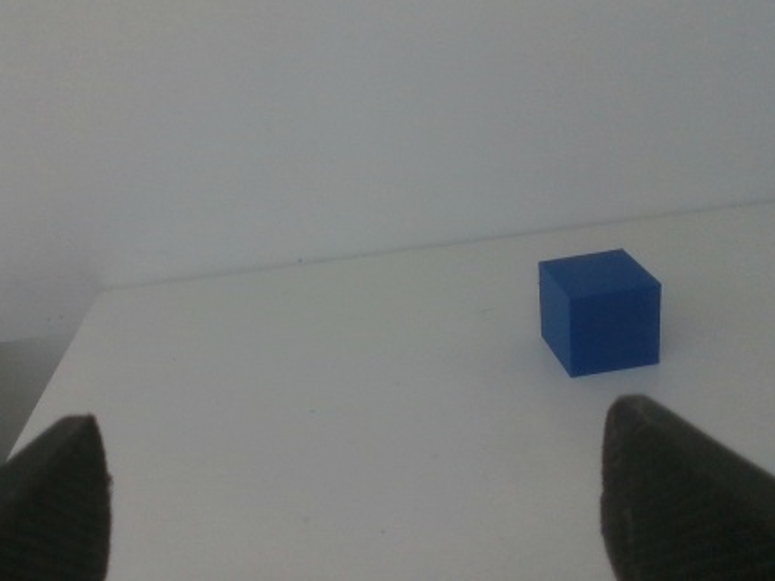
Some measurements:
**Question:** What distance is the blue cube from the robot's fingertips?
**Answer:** 33.6 cm

